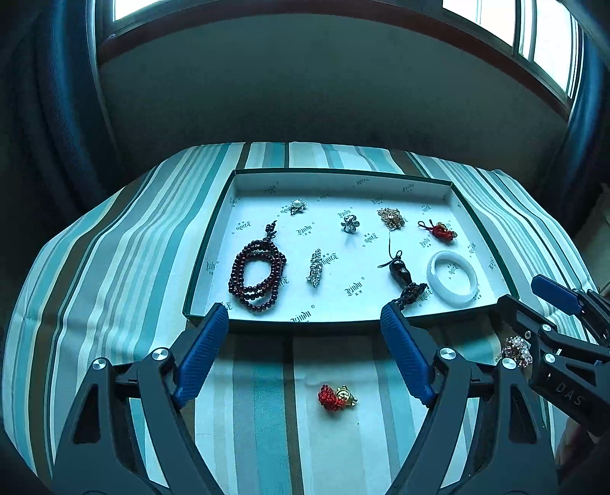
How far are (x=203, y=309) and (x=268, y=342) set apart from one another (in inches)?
2.60

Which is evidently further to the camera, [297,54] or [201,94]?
[201,94]

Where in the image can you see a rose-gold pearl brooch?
(517, 350)

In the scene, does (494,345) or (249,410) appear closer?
(249,410)

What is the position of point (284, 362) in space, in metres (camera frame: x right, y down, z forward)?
(-0.016, 0.093, 0.171)

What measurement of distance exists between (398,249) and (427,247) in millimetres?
41

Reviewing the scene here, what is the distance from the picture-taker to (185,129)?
1.983 ft

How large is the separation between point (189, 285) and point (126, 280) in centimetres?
11.7

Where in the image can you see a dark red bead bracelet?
(257, 276)

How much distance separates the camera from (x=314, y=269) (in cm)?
22.0

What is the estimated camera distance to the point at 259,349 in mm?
177

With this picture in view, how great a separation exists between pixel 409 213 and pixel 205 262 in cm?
26.1

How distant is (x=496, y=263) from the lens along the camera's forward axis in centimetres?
21.0

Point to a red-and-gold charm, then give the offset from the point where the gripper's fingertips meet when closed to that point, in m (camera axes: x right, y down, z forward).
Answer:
[337,397], offset (0.025, 0.078, 0.017)

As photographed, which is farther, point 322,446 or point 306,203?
point 306,203

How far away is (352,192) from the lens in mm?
318

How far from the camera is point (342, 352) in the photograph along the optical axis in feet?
0.583

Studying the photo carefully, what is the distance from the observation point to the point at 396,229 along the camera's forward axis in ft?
0.898

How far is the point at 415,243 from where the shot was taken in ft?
0.850

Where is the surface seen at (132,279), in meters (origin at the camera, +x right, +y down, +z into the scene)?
(-0.195, 0.038, 0.211)

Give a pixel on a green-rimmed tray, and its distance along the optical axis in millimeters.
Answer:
[244, 324], 163 millimeters
